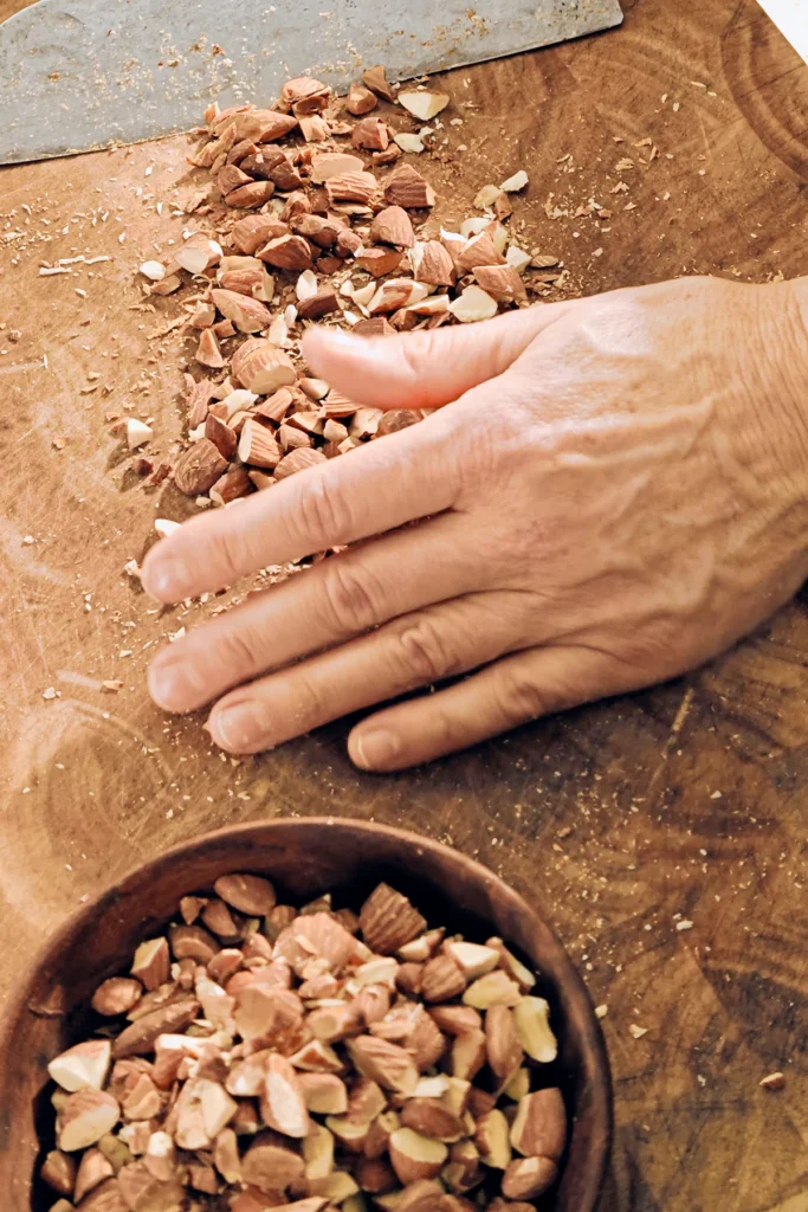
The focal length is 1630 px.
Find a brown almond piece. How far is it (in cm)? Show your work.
Location: (155, 1027)
Endpoints: (112, 1053), (198, 1003)
Size in the image = sqrt((198 - 112)^2 + (1053 - 1003)^2) = 99 px
Real size: about 2.0 cm
Depth = focal length * real size / size in the image = 1630 * 2.0 / 99 = 32.9 cm
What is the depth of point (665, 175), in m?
0.421
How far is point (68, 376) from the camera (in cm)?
41.9
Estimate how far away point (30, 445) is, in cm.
41.2
